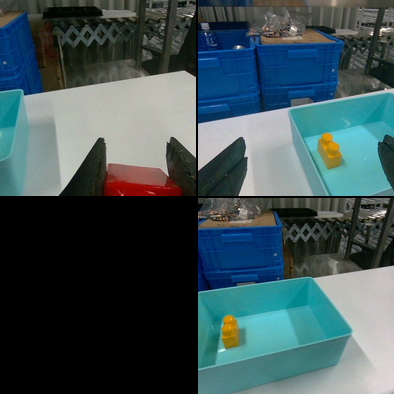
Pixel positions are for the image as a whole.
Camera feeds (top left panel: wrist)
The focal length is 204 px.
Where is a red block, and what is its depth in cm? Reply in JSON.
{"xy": [140, 194], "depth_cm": 7.3}
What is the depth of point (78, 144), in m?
0.476
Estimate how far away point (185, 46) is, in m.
1.279
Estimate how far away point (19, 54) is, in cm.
73.2
